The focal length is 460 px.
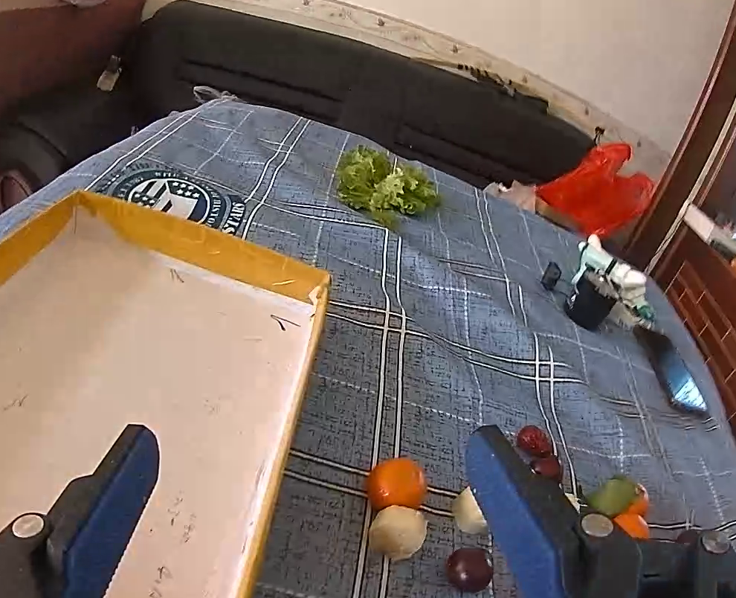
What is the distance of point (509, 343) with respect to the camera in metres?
0.412

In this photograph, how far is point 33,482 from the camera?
0.169 metres

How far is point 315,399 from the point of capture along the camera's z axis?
294 millimetres

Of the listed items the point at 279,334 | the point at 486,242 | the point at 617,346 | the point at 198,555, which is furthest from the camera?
the point at 486,242

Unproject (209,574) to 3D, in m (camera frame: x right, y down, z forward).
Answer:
(-0.071, 0.130, 0.177)

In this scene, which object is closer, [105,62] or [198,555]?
[198,555]

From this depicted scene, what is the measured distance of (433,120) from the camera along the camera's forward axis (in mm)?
1456

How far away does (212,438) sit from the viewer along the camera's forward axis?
0.240m

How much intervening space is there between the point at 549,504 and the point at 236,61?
1615 millimetres

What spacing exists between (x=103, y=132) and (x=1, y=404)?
1.261 m

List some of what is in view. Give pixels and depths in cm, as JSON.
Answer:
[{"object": "tangerine", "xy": [395, 481], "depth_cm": 23.6}, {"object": "dark plum", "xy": [470, 568], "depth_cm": 21.3}, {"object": "pale peeled chunk", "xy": [397, 532], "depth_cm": 21.4}, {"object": "yellow-edged tray", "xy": [181, 236], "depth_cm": 33.2}, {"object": "blue plaid tablecloth", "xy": [426, 340], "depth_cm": 37.1}]

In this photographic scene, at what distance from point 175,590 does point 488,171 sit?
5.120 feet

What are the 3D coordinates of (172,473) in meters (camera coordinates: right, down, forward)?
(-0.101, 0.092, 0.212)

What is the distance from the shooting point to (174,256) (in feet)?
1.111

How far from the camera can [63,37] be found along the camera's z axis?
3.303 ft

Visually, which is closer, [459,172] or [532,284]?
[532,284]

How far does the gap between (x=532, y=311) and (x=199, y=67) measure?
140.6cm

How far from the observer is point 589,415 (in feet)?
1.222
